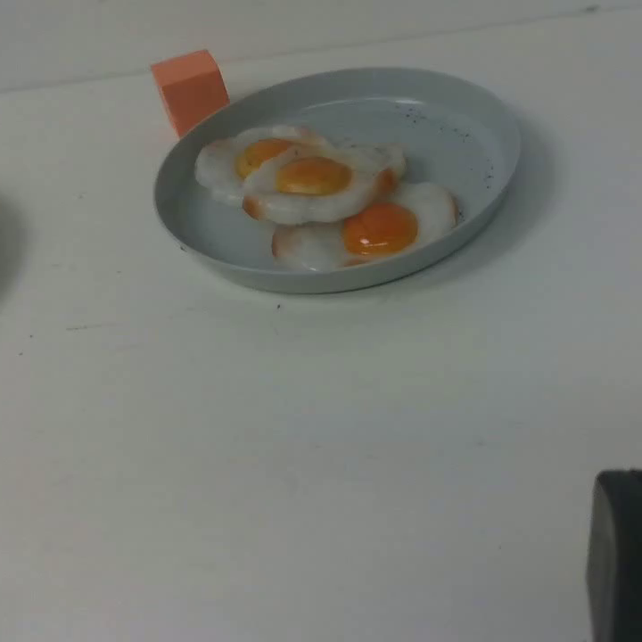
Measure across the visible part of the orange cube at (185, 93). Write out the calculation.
Real size ≈ 3.7 cm
Opposite edges: (163, 102), (223, 79)
Apparent size = √((223 - 163)² + (102 - 79)²) = 64 px
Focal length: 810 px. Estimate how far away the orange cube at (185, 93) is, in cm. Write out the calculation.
Depth = focal length · real size / apparent size = 810 · 3.7 / 64 = 46.8 cm
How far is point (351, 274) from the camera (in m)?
0.351
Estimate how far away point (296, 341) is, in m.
0.349
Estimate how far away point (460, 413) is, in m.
0.308
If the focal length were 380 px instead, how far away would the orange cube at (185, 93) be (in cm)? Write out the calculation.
Depth = focal length · real size / apparent size = 380 · 3.7 / 64 = 22.0 cm
